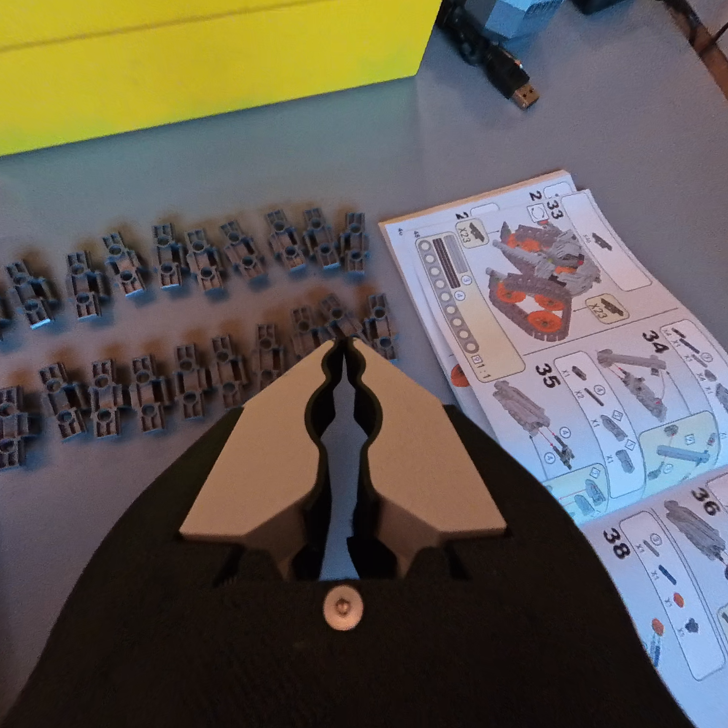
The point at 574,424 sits 16 centimetres from the camera.
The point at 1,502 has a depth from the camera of 14 centimetres.
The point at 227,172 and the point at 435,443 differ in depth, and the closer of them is the point at 435,443.
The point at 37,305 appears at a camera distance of 16 centimetres.
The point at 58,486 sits 15 centimetres from the camera.
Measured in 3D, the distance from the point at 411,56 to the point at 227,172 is 13 centimetres.
